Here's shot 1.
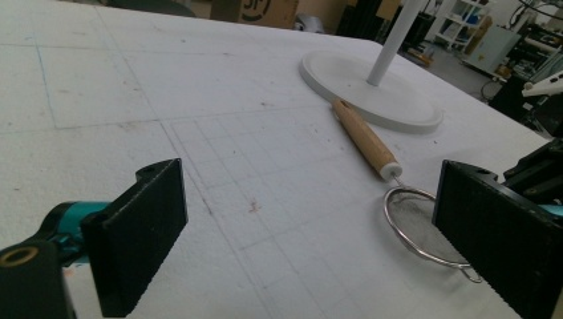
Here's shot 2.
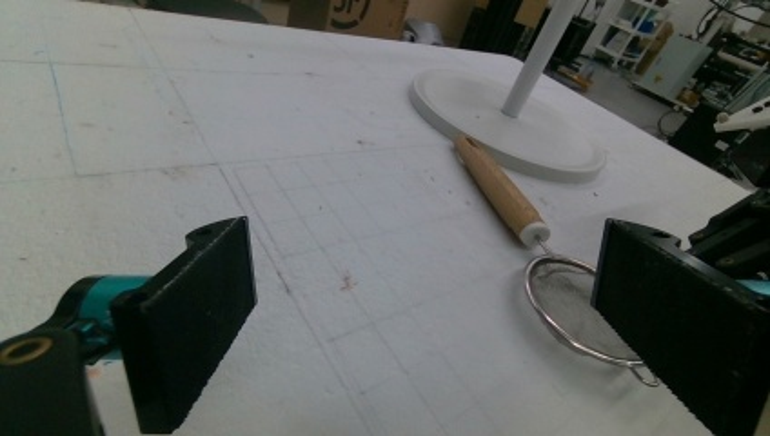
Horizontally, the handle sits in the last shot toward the right.
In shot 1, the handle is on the right.
